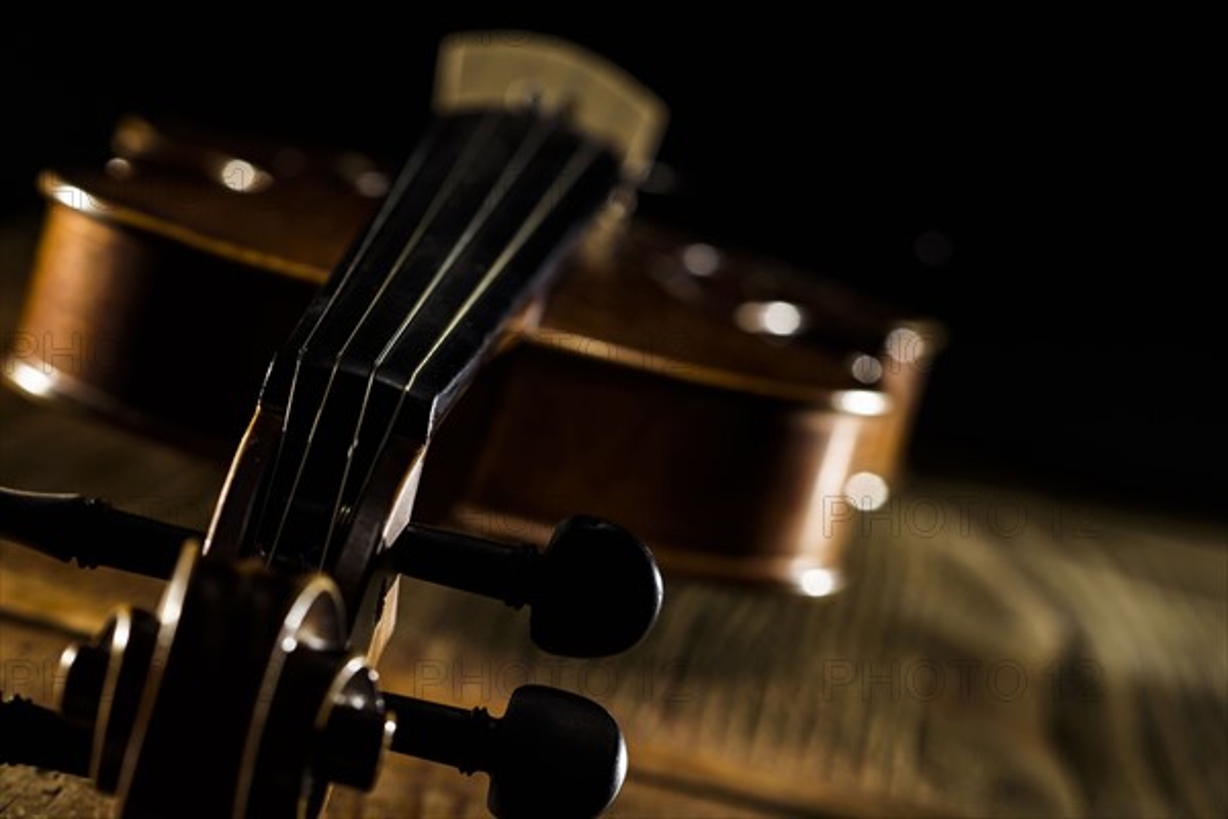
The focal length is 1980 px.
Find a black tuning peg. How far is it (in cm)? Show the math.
Pixel: (551, 580)
Edges: (391, 547), (660, 605)
Apparent size = √((660 − 391)² + (605 − 547)²) = 275 px
Real size ≈ 4.2 cm
Distance from the camera = focal length × real size ÷ apparent size = 1980 × 4.2 ÷ 275 = 30.2 cm
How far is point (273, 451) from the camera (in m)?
0.32
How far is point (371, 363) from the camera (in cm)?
32.2
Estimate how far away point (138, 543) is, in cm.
30.1
